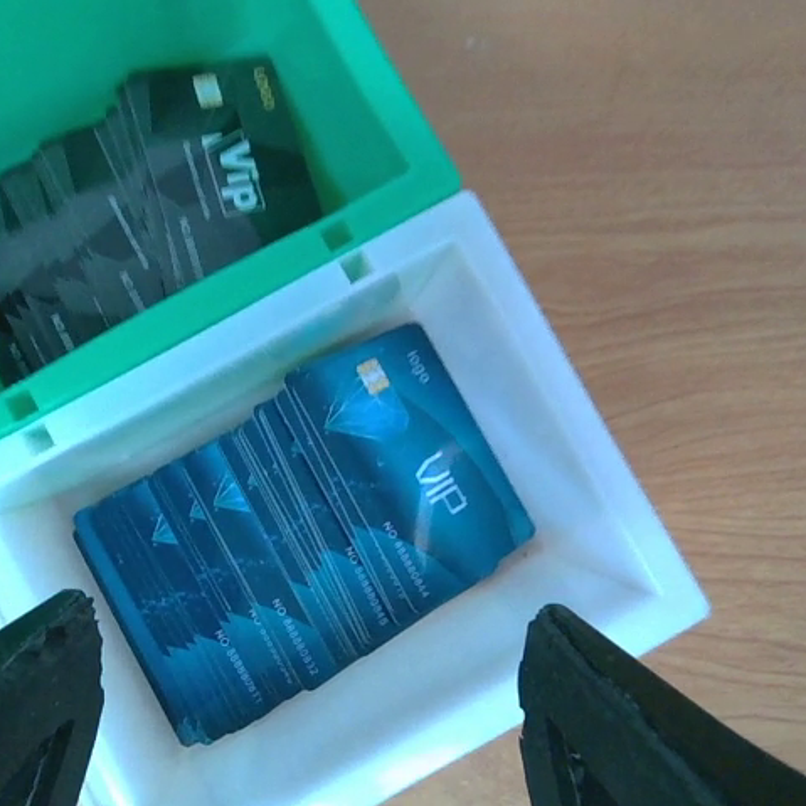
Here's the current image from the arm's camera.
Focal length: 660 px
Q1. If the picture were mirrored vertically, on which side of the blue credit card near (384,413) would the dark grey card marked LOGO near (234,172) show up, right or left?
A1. Left

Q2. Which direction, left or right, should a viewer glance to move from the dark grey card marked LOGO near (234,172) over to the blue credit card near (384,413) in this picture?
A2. Right

